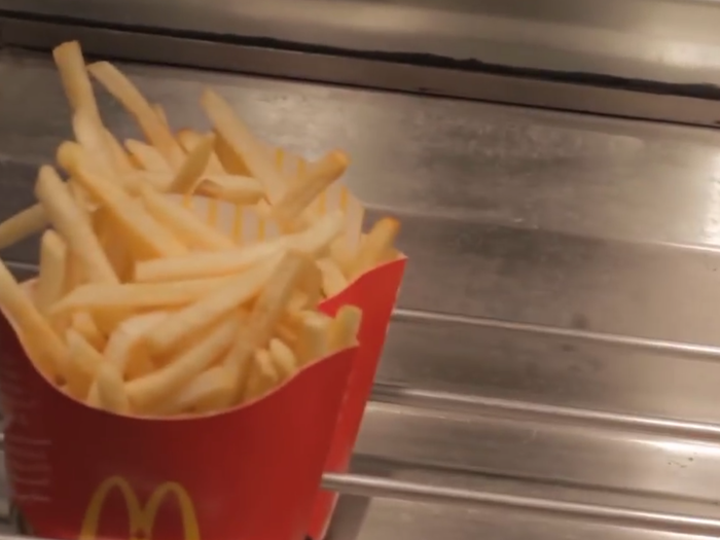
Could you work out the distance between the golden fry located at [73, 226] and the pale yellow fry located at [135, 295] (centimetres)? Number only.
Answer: 3.1
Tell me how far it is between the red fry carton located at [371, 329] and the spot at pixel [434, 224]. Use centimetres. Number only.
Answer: 20.7
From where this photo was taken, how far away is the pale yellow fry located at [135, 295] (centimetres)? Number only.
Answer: 49.2
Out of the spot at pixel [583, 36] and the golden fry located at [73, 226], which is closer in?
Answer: golden fry located at [73, 226]
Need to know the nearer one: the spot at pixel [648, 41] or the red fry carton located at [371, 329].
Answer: red fry carton located at [371, 329]
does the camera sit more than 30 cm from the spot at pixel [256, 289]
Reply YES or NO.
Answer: YES
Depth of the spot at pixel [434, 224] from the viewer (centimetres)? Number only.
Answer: 77.7
